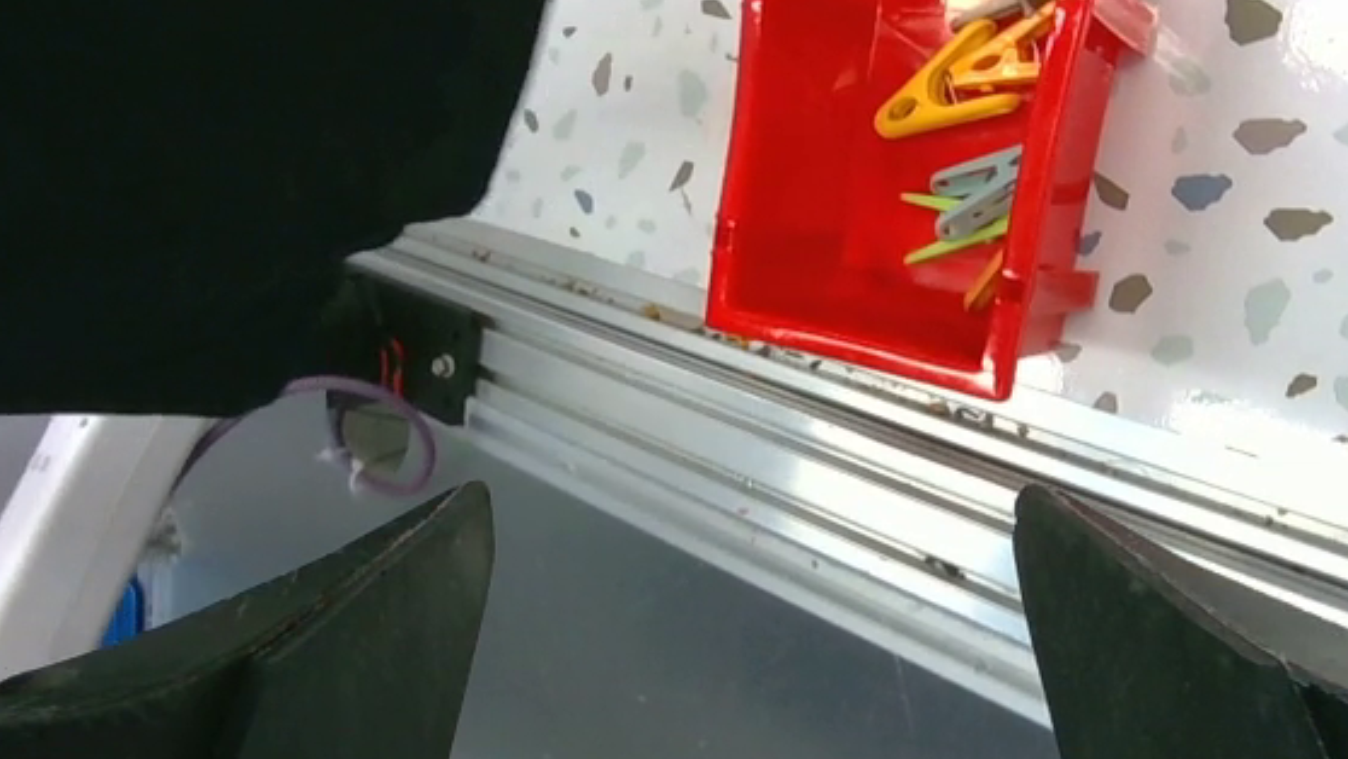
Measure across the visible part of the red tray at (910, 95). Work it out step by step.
Real size ≈ 12.6 cm
Edge pixels: (739, 74), (1102, 119)
Size in pixels = sqrt((1102 - 739)^2 + (119 - 74)^2) = 366 px
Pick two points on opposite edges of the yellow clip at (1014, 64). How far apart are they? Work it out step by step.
Real size ≈ 2.2 cm
Edge pixels: (996, 32), (1025, 82)
Size in pixels = sqrt((1025 - 996)^2 + (82 - 32)^2) = 58 px
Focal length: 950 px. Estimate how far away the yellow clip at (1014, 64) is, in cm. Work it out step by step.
Depth = focal length * real size / size in pixels = 950 * 2.2 / 58 = 36.0 cm
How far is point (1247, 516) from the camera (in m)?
0.330
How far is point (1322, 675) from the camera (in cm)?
7.5
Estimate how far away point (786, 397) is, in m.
0.432
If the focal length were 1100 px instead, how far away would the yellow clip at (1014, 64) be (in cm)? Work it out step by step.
Depth = focal length * real size / size in pixels = 1100 * 2.2 / 58 = 41.7 cm
